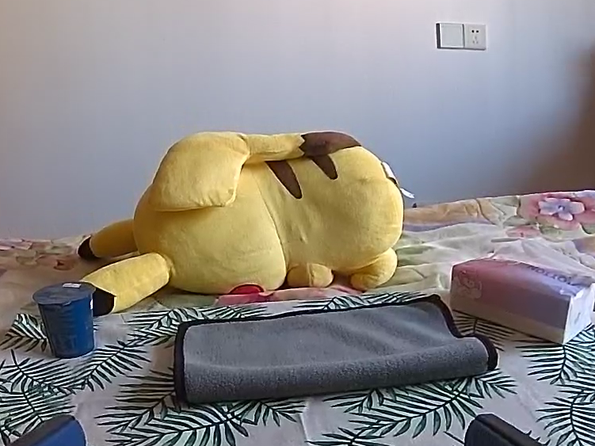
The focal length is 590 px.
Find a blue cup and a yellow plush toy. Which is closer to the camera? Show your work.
Blue cup: pixel (64, 304), depth ≈ 56.0 cm
Yellow plush toy: pixel (271, 211), depth ≈ 79.2 cm
Depths: 56.0 < 79.2
Closer to the camera: blue cup
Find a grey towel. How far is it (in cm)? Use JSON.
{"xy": [390, 344], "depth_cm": 56.2}
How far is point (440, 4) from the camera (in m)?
1.65
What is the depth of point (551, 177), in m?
1.85
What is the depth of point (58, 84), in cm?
163.9
